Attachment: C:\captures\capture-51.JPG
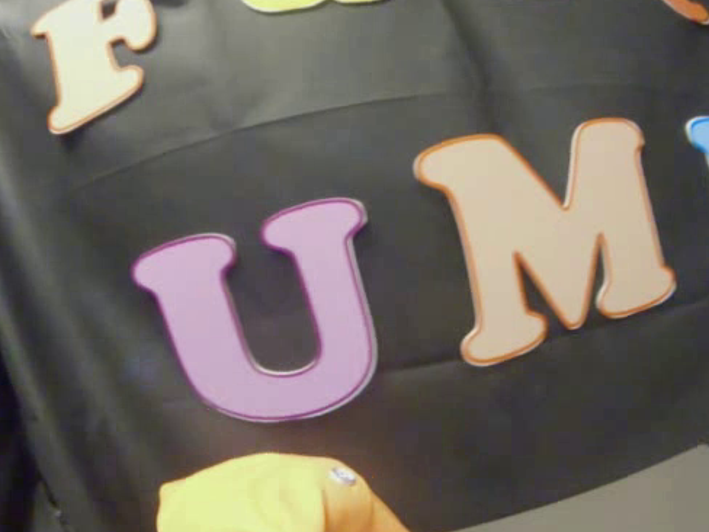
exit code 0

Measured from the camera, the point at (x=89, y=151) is 22 inches away.
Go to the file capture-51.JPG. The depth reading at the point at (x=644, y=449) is 22 inches.
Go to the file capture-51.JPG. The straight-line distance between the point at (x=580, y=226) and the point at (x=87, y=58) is 28 inches.
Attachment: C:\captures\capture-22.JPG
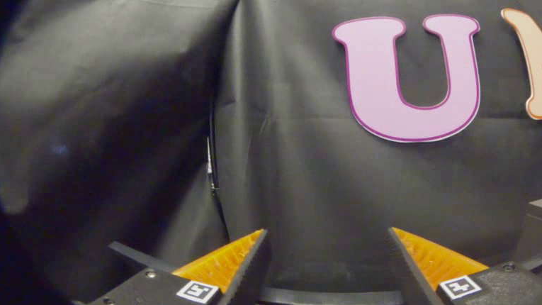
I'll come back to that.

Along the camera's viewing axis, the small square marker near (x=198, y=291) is 3 inches out.
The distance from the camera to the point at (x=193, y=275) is 4 inches.
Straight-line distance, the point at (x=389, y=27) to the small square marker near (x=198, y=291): 16 inches.
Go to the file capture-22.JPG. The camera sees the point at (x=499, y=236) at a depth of 8 inches.
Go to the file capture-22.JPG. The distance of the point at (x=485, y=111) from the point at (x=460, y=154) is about 3 inches.
